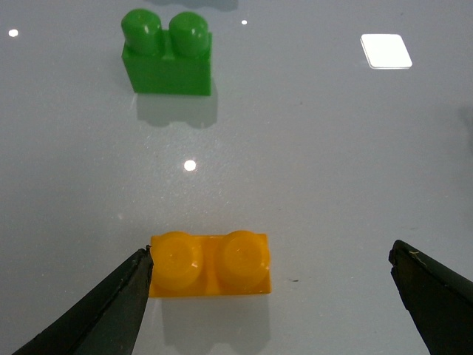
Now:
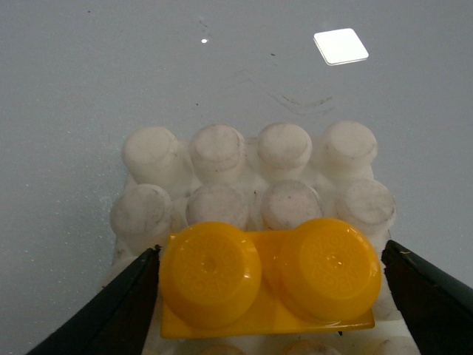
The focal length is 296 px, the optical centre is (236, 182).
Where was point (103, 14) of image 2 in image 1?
[407, 15]
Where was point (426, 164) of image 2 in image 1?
out of view
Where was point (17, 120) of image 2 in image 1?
[386, 85]
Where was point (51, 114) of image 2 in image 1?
[407, 85]
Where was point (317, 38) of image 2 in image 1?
out of view
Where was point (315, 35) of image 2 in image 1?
out of view
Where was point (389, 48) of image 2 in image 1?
out of view
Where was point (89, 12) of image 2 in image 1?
[396, 12]
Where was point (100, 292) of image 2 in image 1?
on the gripper
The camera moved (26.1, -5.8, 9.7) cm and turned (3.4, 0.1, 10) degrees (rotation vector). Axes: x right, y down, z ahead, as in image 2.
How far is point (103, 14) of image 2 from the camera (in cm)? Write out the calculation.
In image 1: (407, 15)
Lens distortion: small
Corrected for the turn = (407, 15) rotated by (-3.4, -0.1, -10) degrees = (372, 12)
Parallax in x = 372 - 103 = 269 px
Pixels from centre = 372 - 236 = 136 px
Depth = (focal length · move right - pixels from centre · move ahead) / parallax = (296 · 26.1 - 136 · 9.7) / 269 = (7725.6 - 1319.2) / 269 = 6406.4 / 269 = 23.8 cm
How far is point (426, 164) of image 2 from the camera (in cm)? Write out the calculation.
In image 1: out of view, so can't triangulate
Depth ≈ 16.6 cm
